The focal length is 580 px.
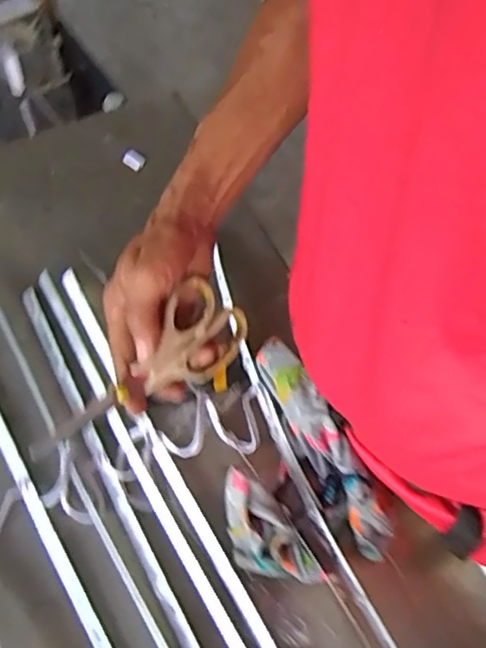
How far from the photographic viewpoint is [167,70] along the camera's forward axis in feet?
6.62

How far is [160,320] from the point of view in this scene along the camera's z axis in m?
0.43

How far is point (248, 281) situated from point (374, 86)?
0.43 meters

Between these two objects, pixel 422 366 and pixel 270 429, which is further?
pixel 270 429

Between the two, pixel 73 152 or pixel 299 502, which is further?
pixel 73 152

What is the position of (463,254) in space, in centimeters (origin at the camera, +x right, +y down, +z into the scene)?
(9.1, -2.9, 23.9)

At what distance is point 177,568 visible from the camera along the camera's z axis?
496 mm

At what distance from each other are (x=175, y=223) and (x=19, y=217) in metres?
0.34

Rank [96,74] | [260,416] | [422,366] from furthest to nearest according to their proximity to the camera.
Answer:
1. [96,74]
2. [260,416]
3. [422,366]

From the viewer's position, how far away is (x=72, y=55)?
3.479 feet

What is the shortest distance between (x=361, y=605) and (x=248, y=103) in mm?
405

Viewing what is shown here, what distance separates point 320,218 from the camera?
1.055 feet

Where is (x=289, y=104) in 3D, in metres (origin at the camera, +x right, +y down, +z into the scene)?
(0.036, -0.170, 0.451)

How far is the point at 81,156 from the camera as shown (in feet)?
2.45

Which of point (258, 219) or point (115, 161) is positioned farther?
point (115, 161)

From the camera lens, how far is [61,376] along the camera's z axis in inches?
22.84

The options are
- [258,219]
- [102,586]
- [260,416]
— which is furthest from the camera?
[258,219]

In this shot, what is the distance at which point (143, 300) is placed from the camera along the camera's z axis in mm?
414

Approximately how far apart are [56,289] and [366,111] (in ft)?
1.49

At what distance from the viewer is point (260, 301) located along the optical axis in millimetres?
662

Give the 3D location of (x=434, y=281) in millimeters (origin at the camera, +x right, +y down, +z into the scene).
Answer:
(87, -19, 262)

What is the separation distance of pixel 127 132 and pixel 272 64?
1.304 feet

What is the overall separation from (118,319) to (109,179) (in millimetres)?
363
